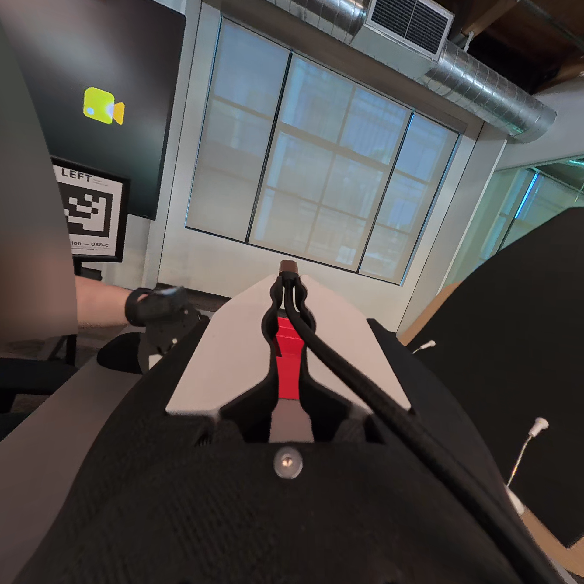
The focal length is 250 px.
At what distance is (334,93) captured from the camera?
272.1cm

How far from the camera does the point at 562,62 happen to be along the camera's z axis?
246.7 cm

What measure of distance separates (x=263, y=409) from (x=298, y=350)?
638 millimetres

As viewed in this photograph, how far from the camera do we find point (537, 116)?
7.838 ft

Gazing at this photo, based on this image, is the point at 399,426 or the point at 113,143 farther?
the point at 113,143

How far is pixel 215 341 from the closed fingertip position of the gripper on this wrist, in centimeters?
6.9

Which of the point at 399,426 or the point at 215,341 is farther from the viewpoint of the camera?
the point at 215,341

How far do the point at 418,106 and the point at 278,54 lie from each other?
66.42 inches

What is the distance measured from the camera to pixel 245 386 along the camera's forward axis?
0.07 metres

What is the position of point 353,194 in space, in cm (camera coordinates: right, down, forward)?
(78.3, -122.9, 309.8)

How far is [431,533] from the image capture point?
0.04 metres

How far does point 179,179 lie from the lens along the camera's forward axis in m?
2.62

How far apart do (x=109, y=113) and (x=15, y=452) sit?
1.51m

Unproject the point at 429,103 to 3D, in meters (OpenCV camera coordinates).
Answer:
(1.596, -2.189, 2.847)

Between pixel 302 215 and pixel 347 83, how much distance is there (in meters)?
1.47

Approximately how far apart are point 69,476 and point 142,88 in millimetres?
1584

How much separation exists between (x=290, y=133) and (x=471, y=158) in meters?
2.32

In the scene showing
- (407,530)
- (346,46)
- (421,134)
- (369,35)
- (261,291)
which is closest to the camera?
(407,530)

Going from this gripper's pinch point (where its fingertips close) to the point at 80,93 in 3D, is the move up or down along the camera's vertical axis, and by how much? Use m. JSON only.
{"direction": "up", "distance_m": 0.936}

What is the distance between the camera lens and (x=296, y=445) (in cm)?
5.3

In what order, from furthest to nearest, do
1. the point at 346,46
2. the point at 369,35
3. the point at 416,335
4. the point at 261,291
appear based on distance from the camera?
the point at 346,46
the point at 369,35
the point at 416,335
the point at 261,291

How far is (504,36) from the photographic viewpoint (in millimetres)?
2413

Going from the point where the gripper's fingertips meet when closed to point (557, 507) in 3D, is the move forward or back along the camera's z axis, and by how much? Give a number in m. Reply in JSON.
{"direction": "forward", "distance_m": 0.088}

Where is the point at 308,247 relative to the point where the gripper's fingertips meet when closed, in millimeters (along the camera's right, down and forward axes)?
(220, -574, 3028)

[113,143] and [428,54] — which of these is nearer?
[113,143]

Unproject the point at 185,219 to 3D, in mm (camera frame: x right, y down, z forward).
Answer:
(-1193, -811, 2750)

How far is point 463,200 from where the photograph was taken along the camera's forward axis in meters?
3.08
